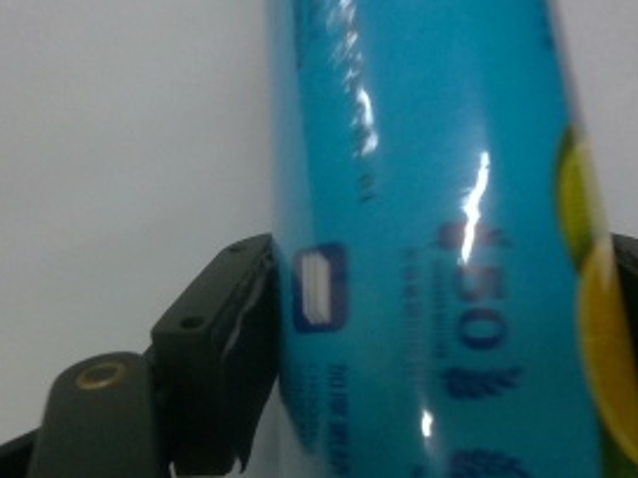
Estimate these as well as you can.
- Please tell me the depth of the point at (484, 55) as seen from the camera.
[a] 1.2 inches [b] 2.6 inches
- b
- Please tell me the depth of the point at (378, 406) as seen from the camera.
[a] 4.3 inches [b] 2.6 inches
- b
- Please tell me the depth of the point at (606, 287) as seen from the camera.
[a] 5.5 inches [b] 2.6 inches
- b
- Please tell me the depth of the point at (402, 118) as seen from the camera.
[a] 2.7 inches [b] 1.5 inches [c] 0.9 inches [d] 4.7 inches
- a
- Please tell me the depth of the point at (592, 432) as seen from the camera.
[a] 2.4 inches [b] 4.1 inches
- a
